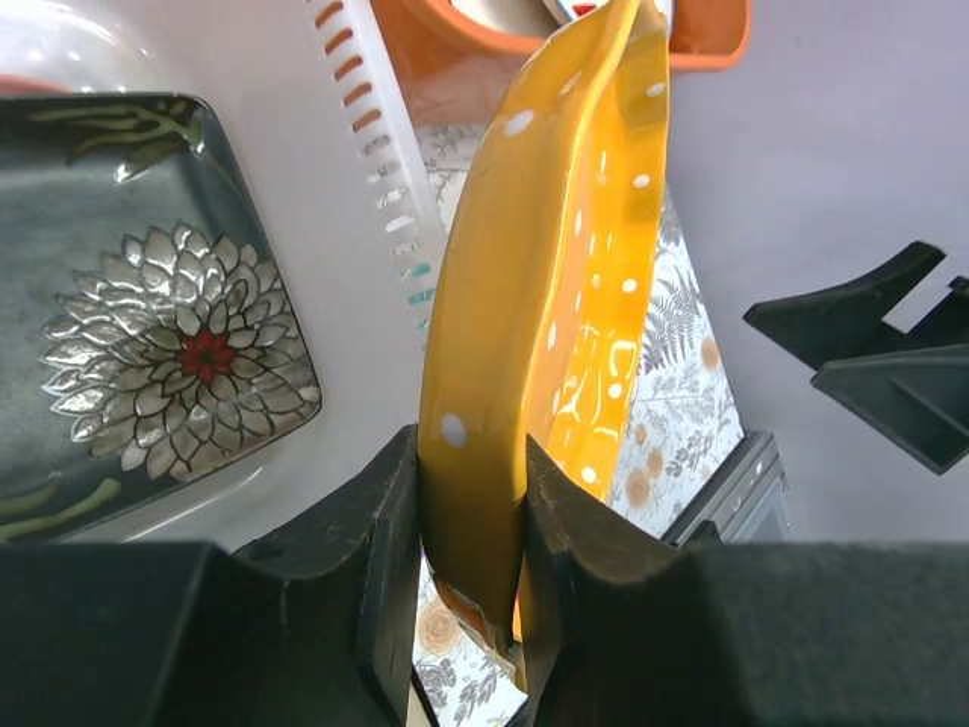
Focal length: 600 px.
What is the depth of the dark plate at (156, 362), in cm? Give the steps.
Real size ≈ 20.7 cm
Edges: (160, 96), (160, 496)
Apparent size = 496 − 96 = 400 px
Depth = focal length × real size / apparent size = 600 × 20.7 / 400 = 31.1 cm
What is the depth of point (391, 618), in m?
0.086
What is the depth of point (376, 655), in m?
0.071
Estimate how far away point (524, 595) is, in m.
0.105
